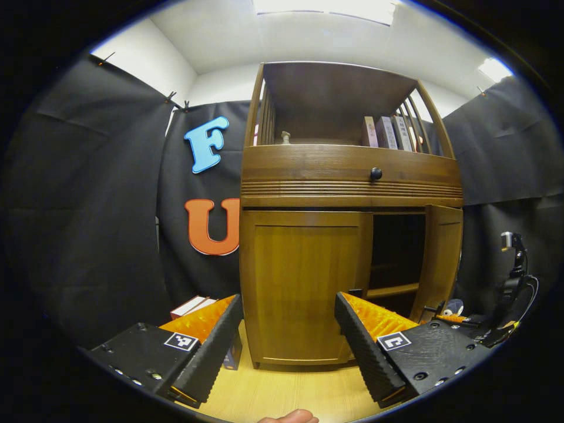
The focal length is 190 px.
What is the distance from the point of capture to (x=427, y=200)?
0.323 meters

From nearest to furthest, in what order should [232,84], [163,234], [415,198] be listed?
[415,198] < [163,234] < [232,84]

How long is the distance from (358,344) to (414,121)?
0.780 m

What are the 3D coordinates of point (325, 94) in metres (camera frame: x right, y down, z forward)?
(0.163, -0.524, 0.593)

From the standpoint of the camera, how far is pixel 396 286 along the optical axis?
13.96 inches

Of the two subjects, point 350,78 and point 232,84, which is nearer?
point 350,78

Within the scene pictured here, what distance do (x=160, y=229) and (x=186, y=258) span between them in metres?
0.210

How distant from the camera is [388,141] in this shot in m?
0.542

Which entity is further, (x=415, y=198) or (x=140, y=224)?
(x=140, y=224)

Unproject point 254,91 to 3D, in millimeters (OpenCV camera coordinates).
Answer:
(-82, -368, 411)

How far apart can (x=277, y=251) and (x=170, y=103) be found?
3.459ft

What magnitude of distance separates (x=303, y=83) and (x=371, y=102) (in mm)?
298

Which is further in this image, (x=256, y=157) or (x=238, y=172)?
(x=238, y=172)

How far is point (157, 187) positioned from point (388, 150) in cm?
95.0

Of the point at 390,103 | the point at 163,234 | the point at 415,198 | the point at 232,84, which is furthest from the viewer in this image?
the point at 232,84

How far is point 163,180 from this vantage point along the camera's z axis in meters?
0.781

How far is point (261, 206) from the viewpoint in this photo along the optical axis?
0.356 meters

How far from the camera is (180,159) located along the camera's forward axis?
0.811 metres

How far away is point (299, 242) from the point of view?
0.357 metres

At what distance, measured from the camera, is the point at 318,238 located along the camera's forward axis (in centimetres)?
35.5

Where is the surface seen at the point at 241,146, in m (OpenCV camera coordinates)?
(-0.199, -0.352, 0.839)

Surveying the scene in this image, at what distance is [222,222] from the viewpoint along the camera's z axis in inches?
31.78

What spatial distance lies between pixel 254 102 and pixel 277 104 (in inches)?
13.08
